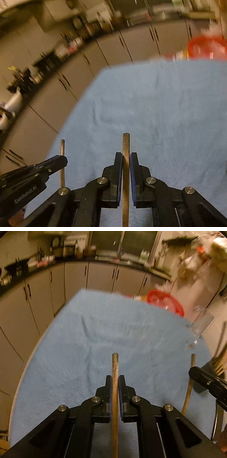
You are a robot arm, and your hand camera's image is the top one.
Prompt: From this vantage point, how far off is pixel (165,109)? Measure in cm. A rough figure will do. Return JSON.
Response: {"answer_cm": 28}

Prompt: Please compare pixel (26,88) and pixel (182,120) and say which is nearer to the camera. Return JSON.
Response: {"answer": "pixel (182,120)"}

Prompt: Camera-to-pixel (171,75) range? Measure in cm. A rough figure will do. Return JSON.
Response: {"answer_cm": 36}

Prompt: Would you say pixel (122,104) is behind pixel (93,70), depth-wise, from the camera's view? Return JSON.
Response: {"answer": false}

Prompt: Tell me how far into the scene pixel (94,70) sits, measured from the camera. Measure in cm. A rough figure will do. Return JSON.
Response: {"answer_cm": 145}

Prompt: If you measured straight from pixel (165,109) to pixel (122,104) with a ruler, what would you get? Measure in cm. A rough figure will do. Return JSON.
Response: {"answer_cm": 12}

